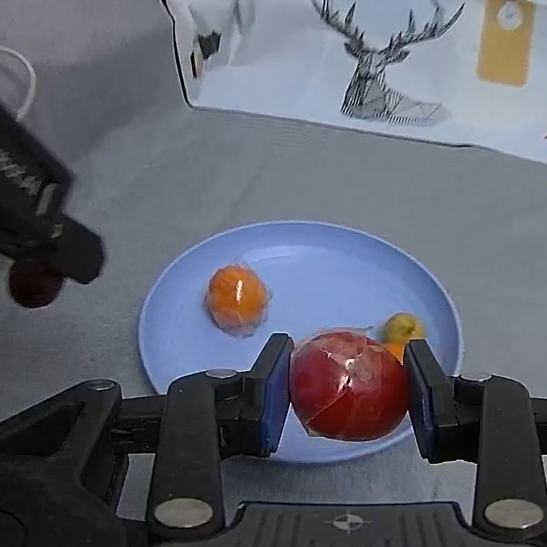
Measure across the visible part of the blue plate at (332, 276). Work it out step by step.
True span ≈ 19.7 cm
Edges: (141, 311), (446, 293)
Apparent span = √((446 - 141)² + (311 - 293)²) = 306 px
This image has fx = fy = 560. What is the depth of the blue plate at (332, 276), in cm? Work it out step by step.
Distance = focal length × true span / apparent span = 560 × 19.7 / 306 = 36.1 cm
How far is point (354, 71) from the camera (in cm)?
64.8
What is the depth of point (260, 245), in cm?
40.3
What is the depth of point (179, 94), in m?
0.59
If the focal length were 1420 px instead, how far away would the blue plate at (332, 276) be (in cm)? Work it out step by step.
Distance = focal length × true span / apparent span = 1420 × 19.7 / 306 = 91.4 cm
